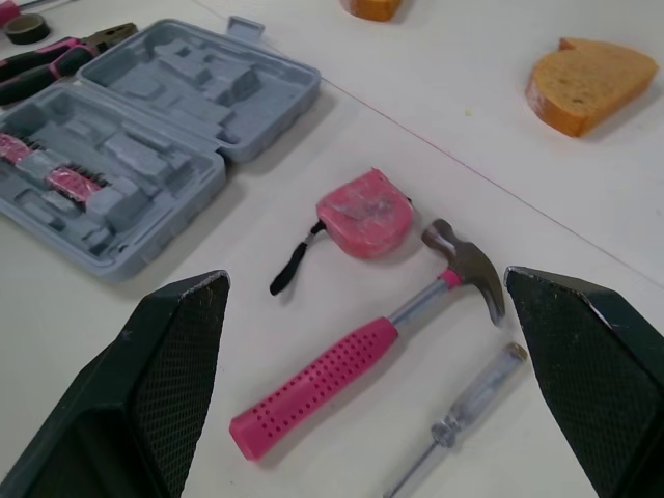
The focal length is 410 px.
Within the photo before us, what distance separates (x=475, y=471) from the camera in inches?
7.83

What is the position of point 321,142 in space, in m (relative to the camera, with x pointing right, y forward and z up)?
(-0.012, 0.339, 0.088)

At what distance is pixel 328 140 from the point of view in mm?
341

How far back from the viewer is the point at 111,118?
1.101 ft

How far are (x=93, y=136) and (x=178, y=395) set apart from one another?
0.335 m

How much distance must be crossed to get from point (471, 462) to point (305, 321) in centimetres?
11.5

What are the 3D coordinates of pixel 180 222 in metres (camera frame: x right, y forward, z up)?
(-0.108, 0.281, 0.018)

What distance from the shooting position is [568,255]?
271 millimetres

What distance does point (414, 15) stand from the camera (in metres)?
0.458

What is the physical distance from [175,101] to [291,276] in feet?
0.712

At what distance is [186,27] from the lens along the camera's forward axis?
410 mm

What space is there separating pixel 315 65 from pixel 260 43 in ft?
0.240

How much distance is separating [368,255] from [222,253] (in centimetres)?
9.9

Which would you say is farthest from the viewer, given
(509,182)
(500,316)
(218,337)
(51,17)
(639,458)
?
(51,17)

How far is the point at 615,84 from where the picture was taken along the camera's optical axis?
1.137 ft

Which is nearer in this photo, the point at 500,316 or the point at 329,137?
the point at 500,316

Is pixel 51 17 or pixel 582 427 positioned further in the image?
pixel 51 17

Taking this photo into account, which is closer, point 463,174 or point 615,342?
point 615,342

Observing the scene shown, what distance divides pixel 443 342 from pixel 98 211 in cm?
24.4

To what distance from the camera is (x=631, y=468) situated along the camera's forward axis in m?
0.062

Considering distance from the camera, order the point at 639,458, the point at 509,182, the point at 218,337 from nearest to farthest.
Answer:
the point at 639,458 < the point at 218,337 < the point at 509,182

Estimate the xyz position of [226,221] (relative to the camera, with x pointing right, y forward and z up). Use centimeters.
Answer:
(-7.8, 29.2, 1.9)

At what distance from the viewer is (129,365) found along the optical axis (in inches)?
2.40
